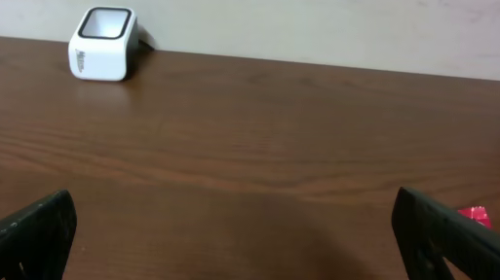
right shift needed to reach the boxy white scanner? Yes or no? no
How far in the gripper's pointing direction does the boxy white scanner lie beyond the fingertips (mm)? 398 mm
